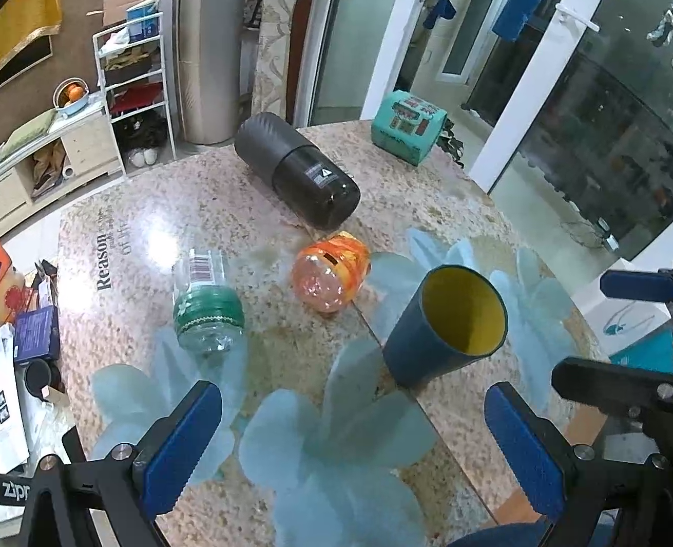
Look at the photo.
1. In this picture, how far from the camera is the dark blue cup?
8.4 inches
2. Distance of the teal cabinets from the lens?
No teal cabinets in this image
